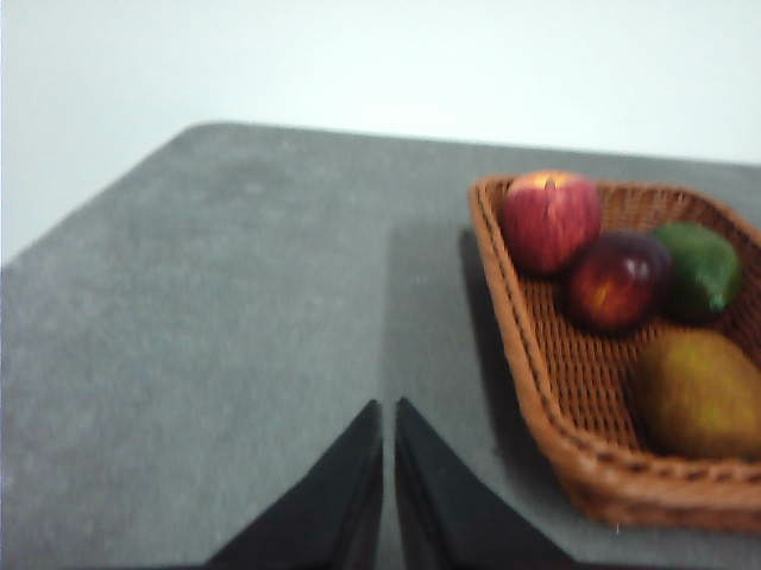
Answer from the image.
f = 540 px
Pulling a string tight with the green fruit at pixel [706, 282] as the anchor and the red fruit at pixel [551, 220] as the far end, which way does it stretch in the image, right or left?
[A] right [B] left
B

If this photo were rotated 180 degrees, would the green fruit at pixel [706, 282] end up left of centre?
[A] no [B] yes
B

